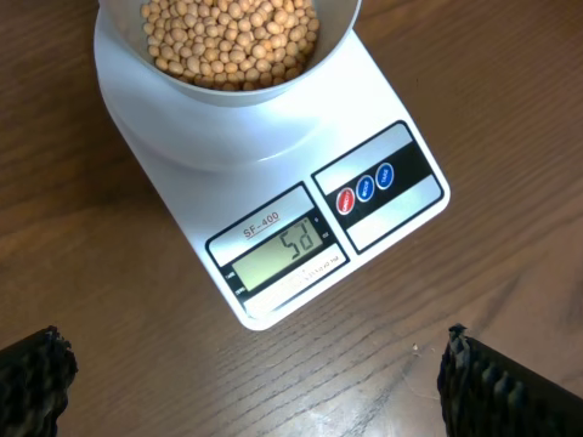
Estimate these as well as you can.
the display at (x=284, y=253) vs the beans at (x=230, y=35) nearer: The beans.
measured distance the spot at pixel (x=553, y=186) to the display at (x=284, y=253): 19.1 cm.
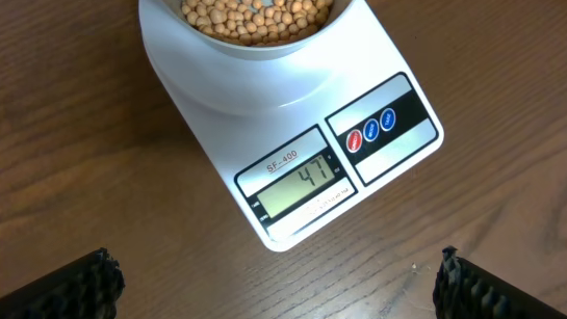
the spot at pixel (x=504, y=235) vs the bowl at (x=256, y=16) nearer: The bowl at (x=256, y=16).
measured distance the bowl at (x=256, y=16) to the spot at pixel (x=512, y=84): 21.1 cm.
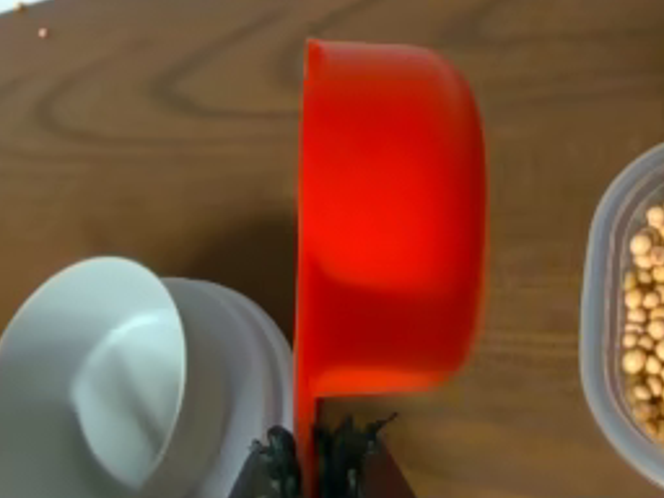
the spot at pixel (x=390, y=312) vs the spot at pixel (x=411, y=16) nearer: The spot at pixel (x=390, y=312).
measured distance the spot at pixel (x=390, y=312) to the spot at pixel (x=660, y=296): 20.8 cm.
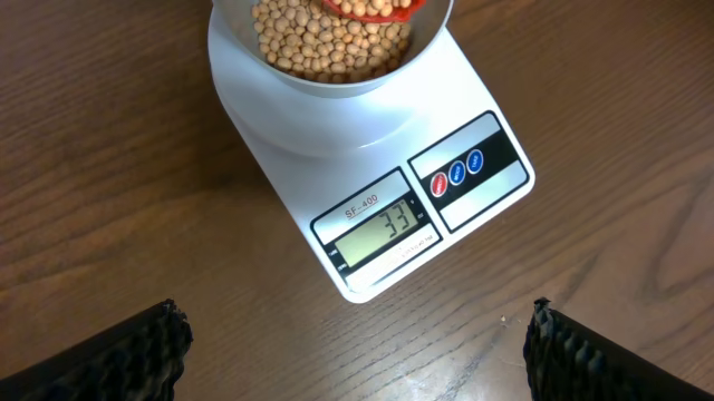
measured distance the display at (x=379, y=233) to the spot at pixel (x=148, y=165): 15.8 cm.
